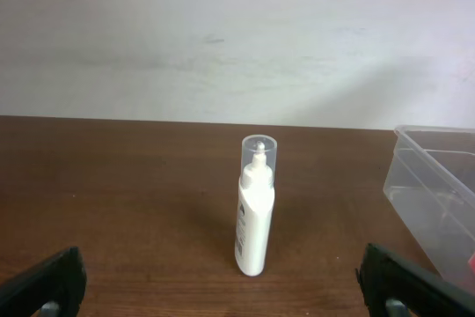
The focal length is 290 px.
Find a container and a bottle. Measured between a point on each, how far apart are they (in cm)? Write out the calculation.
Container: pixel (446, 179), depth: about 28.4 cm
Bottle: pixel (256, 190), depth: about 24.5 cm
Gap in the image plane: about 19.6 cm
Depth gap = 28.4 - 24.5 = 3.9 cm
Total distance = sqrt(gap in the image plane^2 + depth gap^2) = sqrt(19.6^2 + 3.9^2) = 20.0 cm
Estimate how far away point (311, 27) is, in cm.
52.6
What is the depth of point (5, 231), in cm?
33.0
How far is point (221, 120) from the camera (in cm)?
62.2
